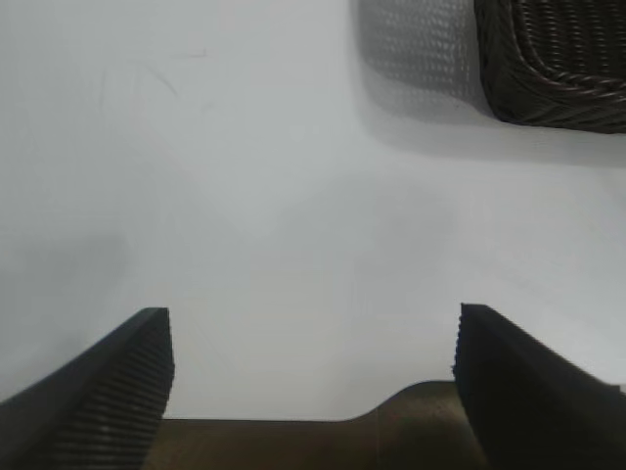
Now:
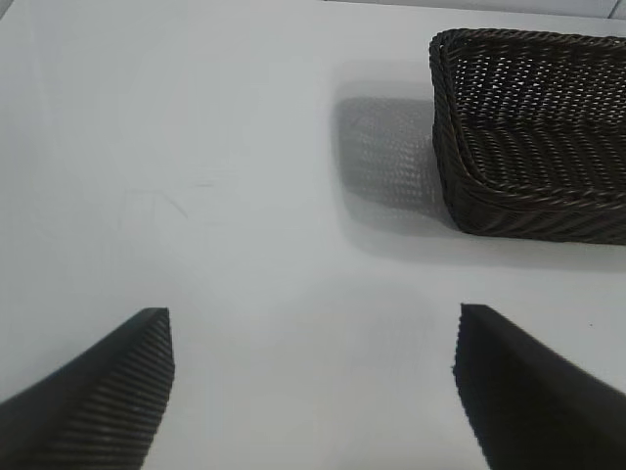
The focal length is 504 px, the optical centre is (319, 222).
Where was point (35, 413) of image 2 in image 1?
on the gripper
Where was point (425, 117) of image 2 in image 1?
out of view
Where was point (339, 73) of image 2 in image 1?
out of view
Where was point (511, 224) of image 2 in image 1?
[558, 116]
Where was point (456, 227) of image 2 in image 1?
[491, 114]
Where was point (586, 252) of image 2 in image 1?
out of view
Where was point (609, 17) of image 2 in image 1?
out of view
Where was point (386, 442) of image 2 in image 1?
[398, 353]
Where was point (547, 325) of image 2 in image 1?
[580, 231]
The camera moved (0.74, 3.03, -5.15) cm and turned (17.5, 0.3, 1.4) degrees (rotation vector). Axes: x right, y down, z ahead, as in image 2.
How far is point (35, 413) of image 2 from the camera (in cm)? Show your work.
In image 1: it moves with the camera, so can't triangulate
Depth ≈ 7.0 cm
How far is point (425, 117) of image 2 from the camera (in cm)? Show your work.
In image 1: out of view, so can't triangulate
Depth ≈ 53.7 cm
